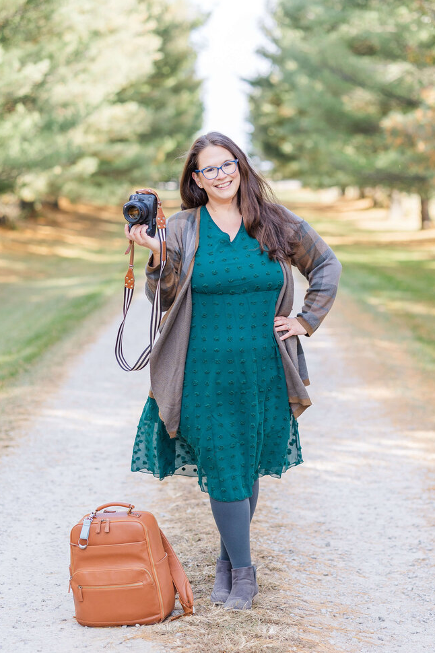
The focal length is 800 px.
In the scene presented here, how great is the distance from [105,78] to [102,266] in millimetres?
4490

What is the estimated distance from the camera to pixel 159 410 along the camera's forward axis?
3.33m

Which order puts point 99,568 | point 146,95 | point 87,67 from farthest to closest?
1. point 146,95
2. point 87,67
3. point 99,568

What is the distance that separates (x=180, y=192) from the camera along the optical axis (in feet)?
11.6

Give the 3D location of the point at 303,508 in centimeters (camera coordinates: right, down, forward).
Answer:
(53, 113, 498)

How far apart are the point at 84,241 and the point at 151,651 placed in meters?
23.3

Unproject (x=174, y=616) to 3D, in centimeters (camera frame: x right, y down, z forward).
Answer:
(-18, 122, 339)

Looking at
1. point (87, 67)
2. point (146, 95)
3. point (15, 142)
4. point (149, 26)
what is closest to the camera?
point (15, 142)

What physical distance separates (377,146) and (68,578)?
17903 millimetres

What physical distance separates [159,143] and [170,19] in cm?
474

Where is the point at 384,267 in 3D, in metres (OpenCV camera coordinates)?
(3.78, -1.34, 18.23)

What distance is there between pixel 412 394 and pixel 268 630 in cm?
465

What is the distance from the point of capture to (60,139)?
588 inches

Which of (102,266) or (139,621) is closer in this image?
(139,621)

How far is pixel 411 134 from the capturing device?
12.9m

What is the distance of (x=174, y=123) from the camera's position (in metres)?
29.2

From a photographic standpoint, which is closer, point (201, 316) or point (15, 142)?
point (201, 316)

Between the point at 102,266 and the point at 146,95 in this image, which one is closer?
the point at 102,266

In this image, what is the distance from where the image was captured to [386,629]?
3480mm

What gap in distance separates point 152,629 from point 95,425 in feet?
11.2

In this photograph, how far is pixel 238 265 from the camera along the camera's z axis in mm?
3287

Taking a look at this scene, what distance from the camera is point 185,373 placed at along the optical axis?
334cm

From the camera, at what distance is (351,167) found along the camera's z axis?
19.3 m
